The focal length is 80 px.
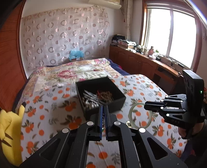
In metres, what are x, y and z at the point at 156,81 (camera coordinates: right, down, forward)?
(1.065, -0.136, 1.337)

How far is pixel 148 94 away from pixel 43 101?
0.457 meters

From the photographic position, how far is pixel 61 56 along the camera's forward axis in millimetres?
1672

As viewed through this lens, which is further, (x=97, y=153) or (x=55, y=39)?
(x=55, y=39)

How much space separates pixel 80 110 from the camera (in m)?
0.242

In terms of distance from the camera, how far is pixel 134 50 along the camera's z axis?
62.84 inches

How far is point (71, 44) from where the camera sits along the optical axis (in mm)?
1639

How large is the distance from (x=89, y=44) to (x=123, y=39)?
2.989 ft

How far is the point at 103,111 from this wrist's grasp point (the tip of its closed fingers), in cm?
1.8

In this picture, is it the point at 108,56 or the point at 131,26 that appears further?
the point at 108,56

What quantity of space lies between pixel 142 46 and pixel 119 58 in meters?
0.666

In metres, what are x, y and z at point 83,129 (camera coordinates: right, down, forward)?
(-0.019, 0.039, 0.067)

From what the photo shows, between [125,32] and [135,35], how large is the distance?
292mm

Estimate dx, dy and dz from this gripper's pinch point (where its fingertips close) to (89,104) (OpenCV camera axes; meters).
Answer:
(-0.040, 0.014, 0.101)

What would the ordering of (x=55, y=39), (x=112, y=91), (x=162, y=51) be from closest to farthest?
1. (x=112, y=91)
2. (x=162, y=51)
3. (x=55, y=39)

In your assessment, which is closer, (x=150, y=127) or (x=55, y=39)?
(x=150, y=127)

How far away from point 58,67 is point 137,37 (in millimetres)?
1937

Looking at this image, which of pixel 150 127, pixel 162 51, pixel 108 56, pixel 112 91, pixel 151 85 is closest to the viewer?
pixel 150 127

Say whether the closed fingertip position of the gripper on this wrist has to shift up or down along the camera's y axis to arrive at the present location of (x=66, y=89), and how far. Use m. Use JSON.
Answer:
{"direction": "up", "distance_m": 0.028}

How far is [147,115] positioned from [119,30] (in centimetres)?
245.2

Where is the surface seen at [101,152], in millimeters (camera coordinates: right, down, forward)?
(-5, 156, 145)

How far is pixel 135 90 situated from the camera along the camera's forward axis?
0.346 meters

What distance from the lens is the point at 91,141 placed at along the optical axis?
0.166 m

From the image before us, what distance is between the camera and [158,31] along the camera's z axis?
1.161 meters

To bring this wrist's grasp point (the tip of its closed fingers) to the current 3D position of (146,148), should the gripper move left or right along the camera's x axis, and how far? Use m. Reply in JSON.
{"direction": "right", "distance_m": 0.033}

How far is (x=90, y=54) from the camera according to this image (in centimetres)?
197.4

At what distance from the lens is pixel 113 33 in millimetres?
1868
